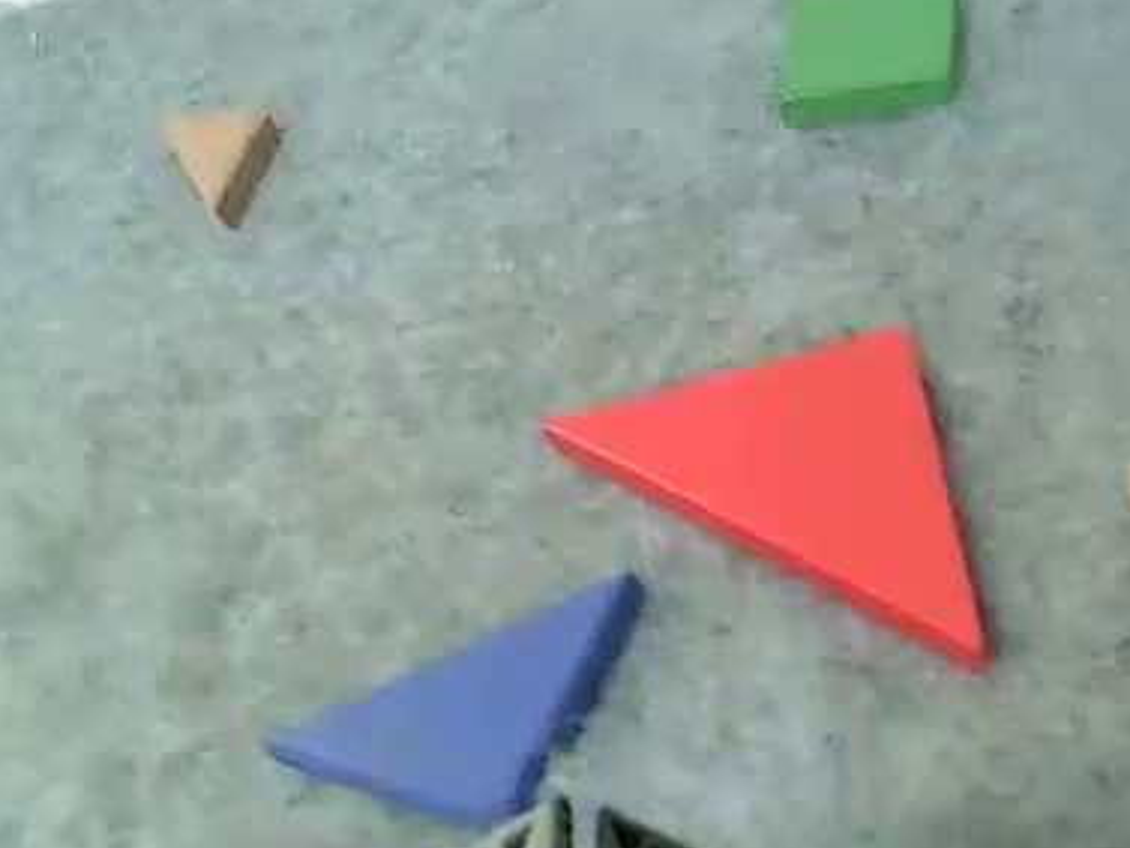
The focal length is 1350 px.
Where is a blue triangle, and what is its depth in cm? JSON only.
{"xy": [451, 741], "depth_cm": 22.0}
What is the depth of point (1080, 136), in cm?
26.0
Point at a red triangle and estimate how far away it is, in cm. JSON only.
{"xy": [804, 456], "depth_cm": 22.6}
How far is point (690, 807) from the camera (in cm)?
20.8
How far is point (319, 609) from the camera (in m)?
0.25
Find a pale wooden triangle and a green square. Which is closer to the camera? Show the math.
Pale wooden triangle: at (223, 151), depth ≈ 34.1 cm
Green square: at (876, 40), depth ≈ 28.5 cm
Depths: 28.5 < 34.1
Closer to the camera: green square
